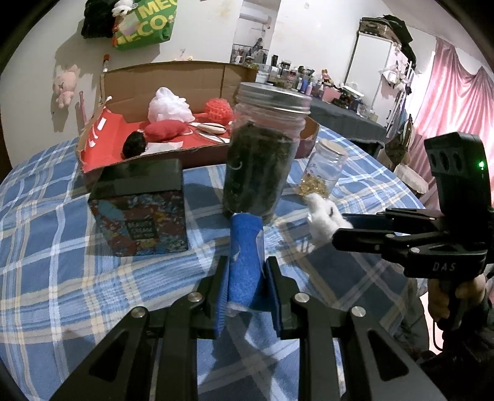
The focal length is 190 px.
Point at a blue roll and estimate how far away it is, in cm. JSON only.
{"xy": [246, 284], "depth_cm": 10.4}
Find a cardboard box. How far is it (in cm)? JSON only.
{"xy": [196, 81], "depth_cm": 35.0}
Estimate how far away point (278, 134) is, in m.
0.122
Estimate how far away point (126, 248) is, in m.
0.126
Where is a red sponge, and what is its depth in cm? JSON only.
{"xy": [160, 131], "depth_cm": 26.0}
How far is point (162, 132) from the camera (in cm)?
26.2
